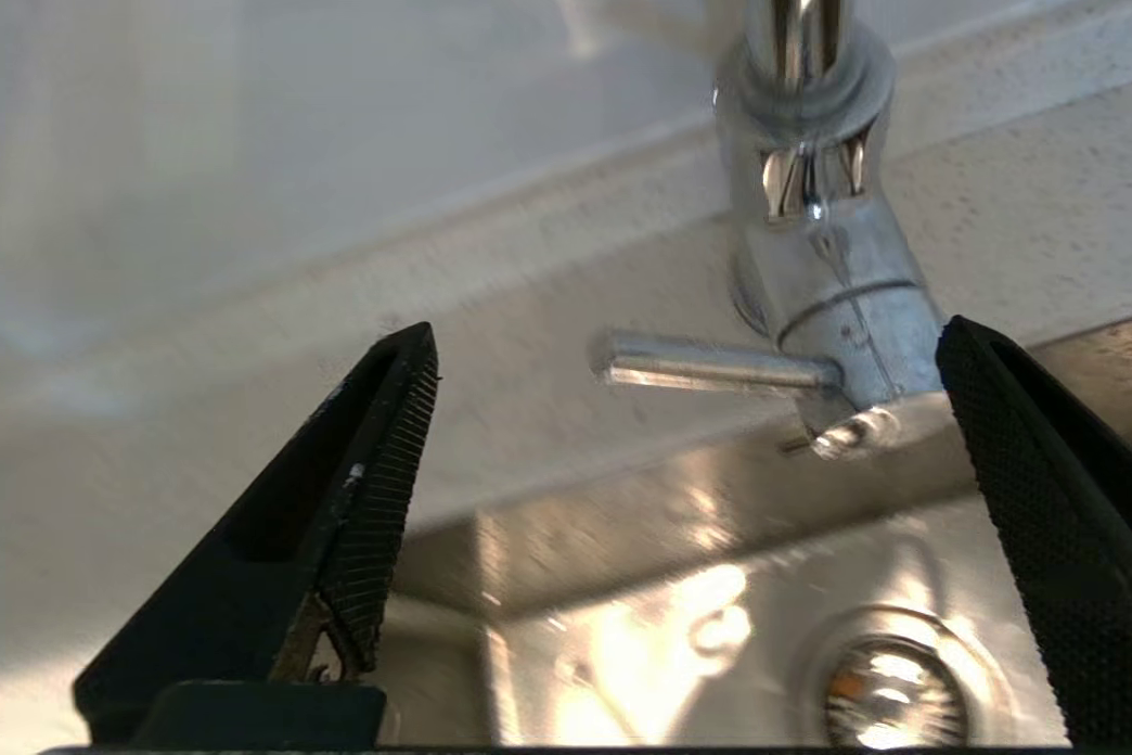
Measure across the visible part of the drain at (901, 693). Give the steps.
Actual size: about 7.5 cm
Opposite edges: (826, 693), (961, 693)
Apparent size = 961 - 826 = 135 px
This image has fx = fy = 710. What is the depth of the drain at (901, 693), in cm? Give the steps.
Distance = focal length * actual size / apparent size = 710 * 7.5 / 135 = 39.4 cm
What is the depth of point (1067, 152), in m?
0.279
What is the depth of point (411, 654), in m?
0.401
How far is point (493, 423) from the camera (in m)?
0.282
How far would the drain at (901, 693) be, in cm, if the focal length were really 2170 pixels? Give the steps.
Distance = focal length * actual size / apparent size = 2170 * 7.5 / 135 = 120.6 cm
